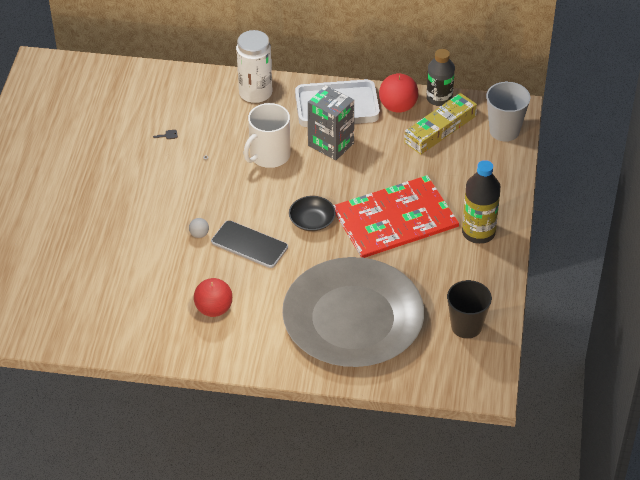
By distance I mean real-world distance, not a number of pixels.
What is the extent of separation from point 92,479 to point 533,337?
1175mm

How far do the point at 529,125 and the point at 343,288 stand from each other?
1.969ft

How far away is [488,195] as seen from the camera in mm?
3143

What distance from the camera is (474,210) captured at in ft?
10.416

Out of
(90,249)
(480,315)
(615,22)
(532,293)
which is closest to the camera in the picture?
(480,315)

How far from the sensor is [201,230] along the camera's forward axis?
3.226 metres

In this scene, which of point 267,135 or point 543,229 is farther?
point 543,229

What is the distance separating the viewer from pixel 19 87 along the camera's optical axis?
11.638 feet

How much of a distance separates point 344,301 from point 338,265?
0.080m

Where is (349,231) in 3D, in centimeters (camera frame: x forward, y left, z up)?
(325.0, -5.8, 1.7)

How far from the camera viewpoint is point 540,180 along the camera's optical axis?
459.7 centimetres

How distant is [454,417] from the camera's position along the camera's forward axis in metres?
2.987

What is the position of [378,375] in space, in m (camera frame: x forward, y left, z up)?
(3.025, -0.108, -0.249)

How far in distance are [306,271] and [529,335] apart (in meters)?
1.219

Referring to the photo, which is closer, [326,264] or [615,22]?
[326,264]

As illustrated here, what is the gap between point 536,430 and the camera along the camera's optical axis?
158.64 inches

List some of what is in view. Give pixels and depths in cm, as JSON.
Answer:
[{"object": "book", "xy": [395, 216], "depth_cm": 327.6}, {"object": "cup", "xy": [468, 307], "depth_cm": 310.3}]

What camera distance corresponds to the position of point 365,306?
3.129m
